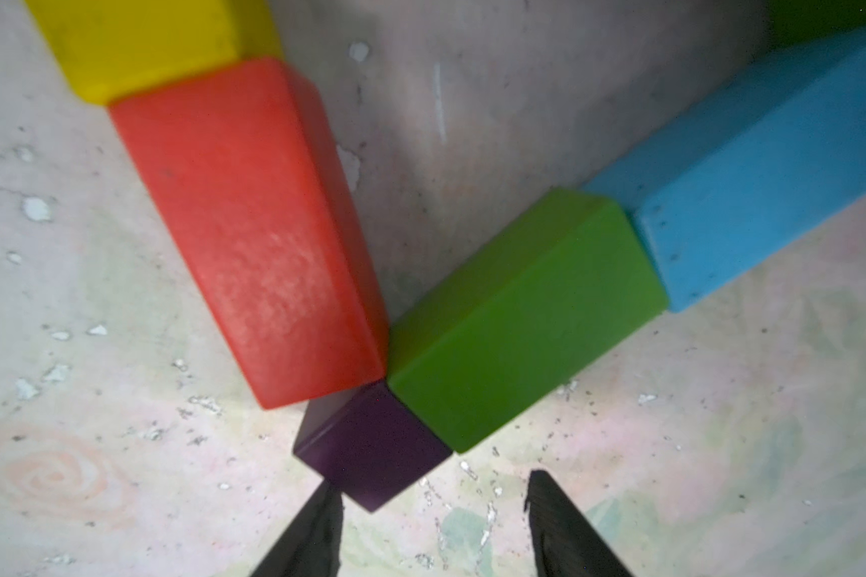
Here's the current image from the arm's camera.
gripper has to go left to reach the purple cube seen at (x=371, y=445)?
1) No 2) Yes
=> 2) Yes
